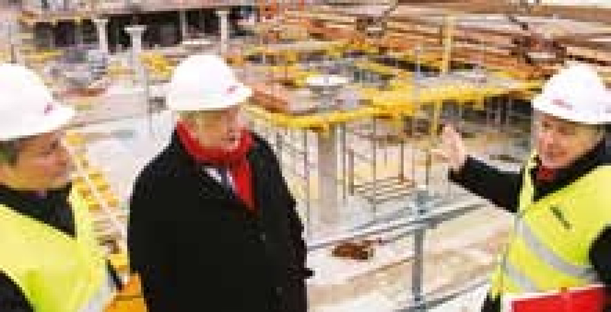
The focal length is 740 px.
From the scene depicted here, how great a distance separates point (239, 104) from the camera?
8.18ft

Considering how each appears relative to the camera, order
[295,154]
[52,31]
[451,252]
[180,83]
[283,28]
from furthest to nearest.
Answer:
[52,31] > [283,28] > [295,154] > [451,252] > [180,83]

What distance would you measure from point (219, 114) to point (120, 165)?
21.6 ft

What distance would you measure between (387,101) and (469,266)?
5.35ft

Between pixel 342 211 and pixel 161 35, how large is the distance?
1335cm

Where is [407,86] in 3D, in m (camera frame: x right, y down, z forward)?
(1.00, -0.68, 7.24)

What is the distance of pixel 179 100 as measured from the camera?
247 centimetres

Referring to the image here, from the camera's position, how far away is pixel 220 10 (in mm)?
19297

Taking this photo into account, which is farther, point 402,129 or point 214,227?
point 402,129

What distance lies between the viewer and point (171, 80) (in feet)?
8.57

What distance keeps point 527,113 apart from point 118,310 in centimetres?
815

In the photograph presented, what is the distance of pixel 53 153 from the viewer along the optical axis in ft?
6.75

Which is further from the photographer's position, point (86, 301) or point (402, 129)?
point (402, 129)

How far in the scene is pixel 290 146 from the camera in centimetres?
891

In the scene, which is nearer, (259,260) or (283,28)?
(259,260)

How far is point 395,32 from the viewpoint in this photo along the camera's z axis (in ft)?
34.5

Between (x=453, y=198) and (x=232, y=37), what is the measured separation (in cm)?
1051

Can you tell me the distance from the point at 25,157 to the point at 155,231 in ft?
2.07

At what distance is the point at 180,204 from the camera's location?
2494mm

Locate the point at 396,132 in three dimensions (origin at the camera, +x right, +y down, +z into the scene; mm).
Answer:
(1224, -319, 9938)

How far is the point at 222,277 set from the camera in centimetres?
259

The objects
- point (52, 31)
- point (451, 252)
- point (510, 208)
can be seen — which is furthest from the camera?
point (52, 31)

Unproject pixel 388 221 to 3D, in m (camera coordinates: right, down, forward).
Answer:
(0.39, 0.31, 3.49)
